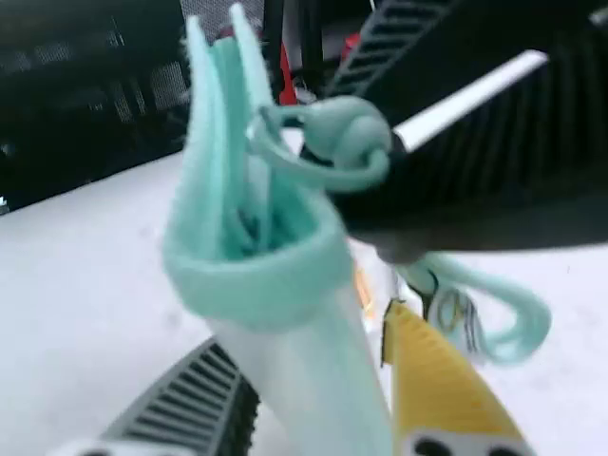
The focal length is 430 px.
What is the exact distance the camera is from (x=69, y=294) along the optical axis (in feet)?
1.141

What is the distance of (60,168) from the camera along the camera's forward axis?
0.618m

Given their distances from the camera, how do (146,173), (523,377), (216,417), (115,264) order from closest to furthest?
(216,417) < (523,377) < (115,264) < (146,173)

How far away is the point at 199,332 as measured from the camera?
0.305 metres

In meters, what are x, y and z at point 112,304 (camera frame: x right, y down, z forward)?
(-0.148, 0.057, 0.335)

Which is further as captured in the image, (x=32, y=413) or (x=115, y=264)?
(x=115, y=264)

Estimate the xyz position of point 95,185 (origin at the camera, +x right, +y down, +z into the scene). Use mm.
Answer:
(-225, -49, 467)

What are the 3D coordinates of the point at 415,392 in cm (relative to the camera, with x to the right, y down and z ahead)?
(2.3, 3.4, 9.0)

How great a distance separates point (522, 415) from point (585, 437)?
0.032m

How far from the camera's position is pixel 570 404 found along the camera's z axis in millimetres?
240

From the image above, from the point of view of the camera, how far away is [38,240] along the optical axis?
0.405m

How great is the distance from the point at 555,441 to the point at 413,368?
18.7cm

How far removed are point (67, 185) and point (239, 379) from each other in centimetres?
62.8

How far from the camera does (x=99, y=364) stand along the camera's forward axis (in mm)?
295

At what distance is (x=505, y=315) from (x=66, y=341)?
1.012ft

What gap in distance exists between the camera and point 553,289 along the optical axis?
29.9 cm

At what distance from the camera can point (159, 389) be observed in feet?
0.301

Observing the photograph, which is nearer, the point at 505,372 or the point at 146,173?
the point at 505,372

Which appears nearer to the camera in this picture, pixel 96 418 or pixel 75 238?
pixel 96 418

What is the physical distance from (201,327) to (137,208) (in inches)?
6.93

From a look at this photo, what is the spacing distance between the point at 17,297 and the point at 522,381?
1.238 feet

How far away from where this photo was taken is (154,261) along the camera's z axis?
366 mm

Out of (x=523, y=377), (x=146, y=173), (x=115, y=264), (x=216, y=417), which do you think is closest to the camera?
(x=216, y=417)
